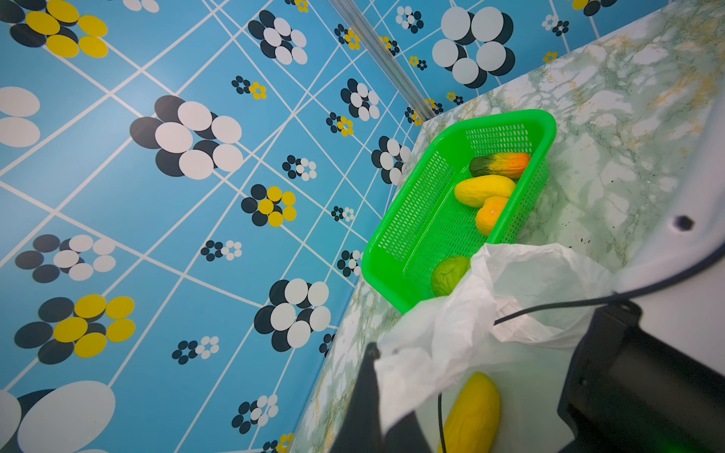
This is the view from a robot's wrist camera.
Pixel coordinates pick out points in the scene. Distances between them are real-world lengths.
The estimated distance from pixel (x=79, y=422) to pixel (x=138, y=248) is 0.241 m.
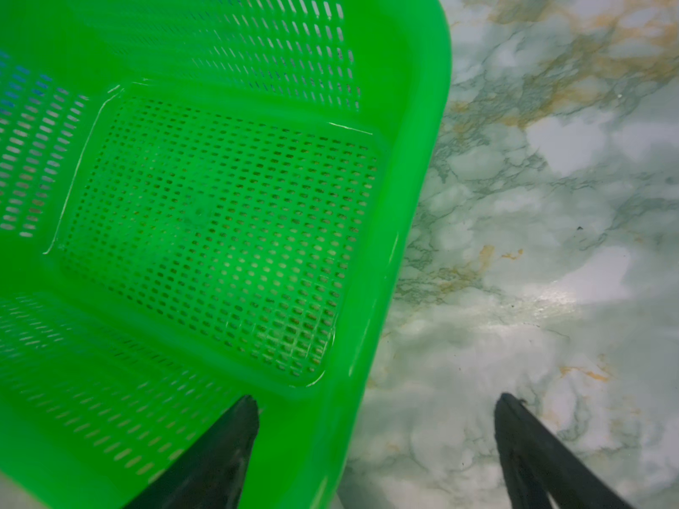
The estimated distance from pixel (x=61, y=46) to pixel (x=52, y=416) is 0.268 m.
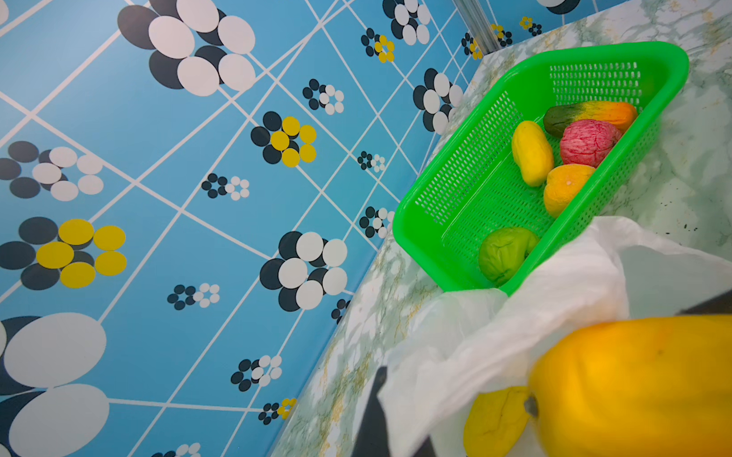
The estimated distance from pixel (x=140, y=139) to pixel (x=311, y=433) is 0.503 m.
